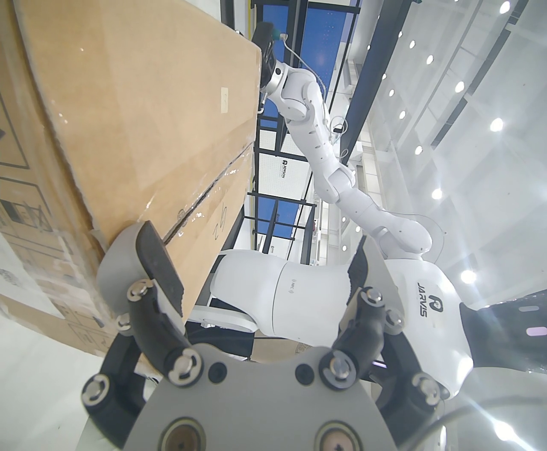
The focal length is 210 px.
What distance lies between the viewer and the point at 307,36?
2220 millimetres

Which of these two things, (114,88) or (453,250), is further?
(453,250)

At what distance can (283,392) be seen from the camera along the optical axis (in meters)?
0.053

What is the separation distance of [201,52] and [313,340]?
0.559 m

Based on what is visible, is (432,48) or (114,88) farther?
(432,48)

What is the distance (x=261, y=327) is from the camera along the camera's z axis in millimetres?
550

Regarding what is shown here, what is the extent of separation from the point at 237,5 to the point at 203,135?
2647mm

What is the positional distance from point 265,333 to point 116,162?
581mm

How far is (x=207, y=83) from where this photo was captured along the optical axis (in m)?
0.144

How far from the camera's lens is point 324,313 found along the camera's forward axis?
48.2 centimetres

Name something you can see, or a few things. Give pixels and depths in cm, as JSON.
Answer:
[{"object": "box", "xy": [148, 107], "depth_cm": 9.4}]

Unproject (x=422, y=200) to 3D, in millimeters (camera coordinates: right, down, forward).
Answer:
(3535, -631, 4341)

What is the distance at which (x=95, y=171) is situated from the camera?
0.245 ft

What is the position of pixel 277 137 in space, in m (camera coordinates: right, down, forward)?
(0.078, -0.447, 0.992)

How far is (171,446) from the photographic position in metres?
0.044

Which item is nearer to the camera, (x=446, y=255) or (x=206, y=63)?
(x=206, y=63)

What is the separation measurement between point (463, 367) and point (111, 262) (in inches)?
24.25

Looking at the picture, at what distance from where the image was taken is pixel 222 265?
620 mm
